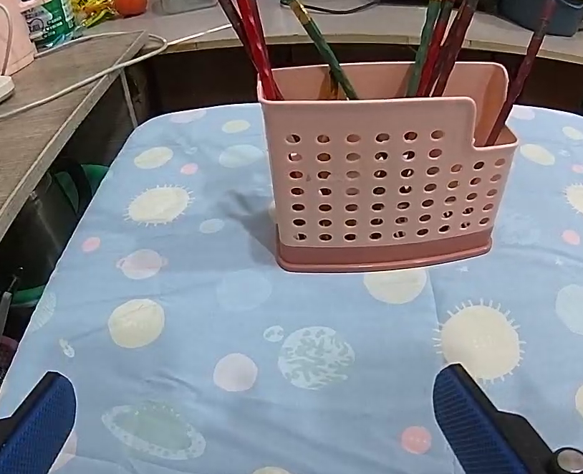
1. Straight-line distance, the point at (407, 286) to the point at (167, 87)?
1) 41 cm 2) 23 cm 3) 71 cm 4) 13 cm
3) 71 cm
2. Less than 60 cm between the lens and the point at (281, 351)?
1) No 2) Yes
2) Yes
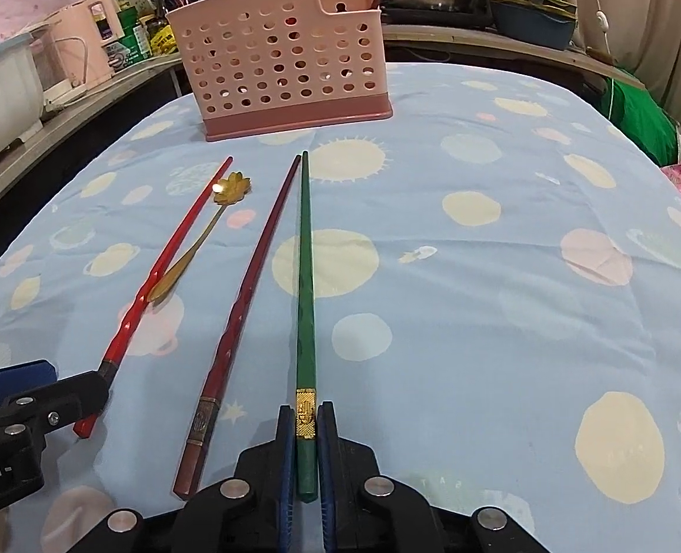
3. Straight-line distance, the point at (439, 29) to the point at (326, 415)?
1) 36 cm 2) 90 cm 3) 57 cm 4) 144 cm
2) 90 cm
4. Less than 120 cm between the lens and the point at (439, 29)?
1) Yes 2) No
1) Yes
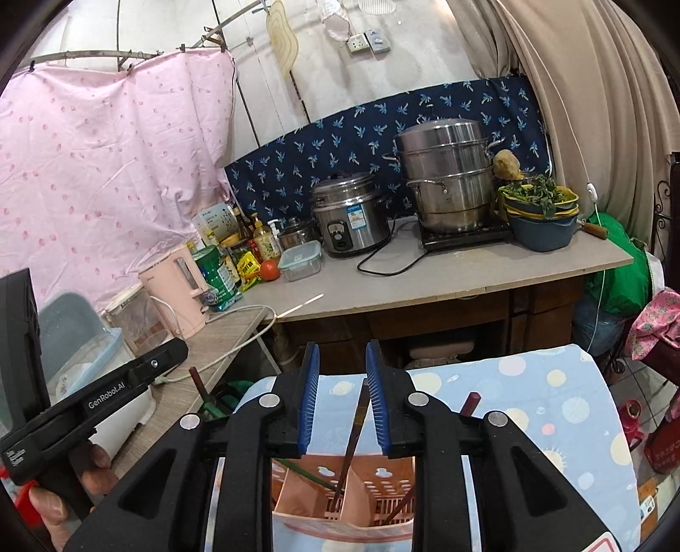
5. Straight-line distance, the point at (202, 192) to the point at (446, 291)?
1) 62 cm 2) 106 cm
2) 106 cm
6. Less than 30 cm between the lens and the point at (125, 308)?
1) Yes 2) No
2) No
